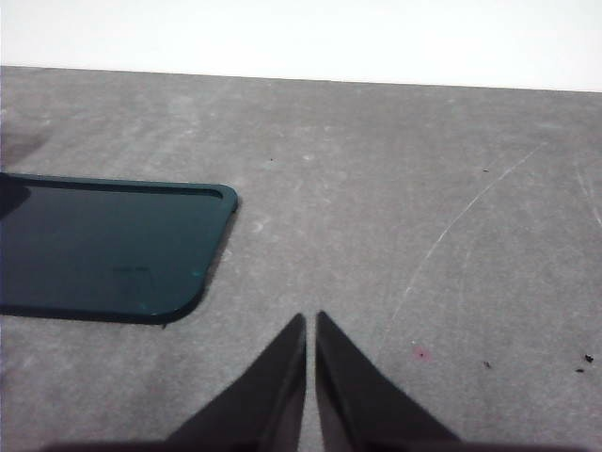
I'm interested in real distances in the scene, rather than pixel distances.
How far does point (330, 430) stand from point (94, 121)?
1.776 ft

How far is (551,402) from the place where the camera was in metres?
0.228

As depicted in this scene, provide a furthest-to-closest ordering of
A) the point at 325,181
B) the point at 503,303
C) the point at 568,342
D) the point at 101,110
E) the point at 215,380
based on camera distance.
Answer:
the point at 101,110 → the point at 325,181 → the point at 503,303 → the point at 568,342 → the point at 215,380

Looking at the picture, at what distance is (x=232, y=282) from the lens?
299 millimetres

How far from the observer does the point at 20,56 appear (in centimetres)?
68.9

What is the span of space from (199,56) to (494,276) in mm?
556

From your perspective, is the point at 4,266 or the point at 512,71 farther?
the point at 512,71

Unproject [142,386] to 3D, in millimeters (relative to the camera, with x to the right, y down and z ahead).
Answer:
(-90, 88, 232)

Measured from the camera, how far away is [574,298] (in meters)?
0.292

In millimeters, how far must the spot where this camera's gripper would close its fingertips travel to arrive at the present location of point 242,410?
50

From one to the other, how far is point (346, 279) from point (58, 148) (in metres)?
0.363

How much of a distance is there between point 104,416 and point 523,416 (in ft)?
0.707

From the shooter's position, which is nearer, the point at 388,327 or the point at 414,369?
the point at 414,369

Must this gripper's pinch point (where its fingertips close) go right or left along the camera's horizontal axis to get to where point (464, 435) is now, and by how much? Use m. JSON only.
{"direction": "right", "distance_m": 0.077}

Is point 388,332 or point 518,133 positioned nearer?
point 388,332

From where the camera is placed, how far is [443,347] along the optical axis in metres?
0.256

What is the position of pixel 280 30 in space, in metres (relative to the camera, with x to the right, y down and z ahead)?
(-0.041, -0.289, 0.633)

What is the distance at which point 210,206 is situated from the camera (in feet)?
1.223

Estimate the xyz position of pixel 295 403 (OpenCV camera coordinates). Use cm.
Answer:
(-0.3, 4.1, 9.7)

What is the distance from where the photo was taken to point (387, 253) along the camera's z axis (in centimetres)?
32.8

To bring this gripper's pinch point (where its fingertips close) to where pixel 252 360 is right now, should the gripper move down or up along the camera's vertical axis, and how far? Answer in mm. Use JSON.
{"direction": "down", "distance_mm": 49}

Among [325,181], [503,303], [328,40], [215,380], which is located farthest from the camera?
[328,40]

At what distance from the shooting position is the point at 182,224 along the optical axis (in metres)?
0.351

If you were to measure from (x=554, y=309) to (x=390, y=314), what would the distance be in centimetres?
11.0

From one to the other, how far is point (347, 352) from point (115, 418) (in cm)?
17.7

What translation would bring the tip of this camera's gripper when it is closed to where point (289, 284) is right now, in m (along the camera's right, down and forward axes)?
(-0.014, 0.013, 0.175)

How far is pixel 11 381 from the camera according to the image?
0.233 m
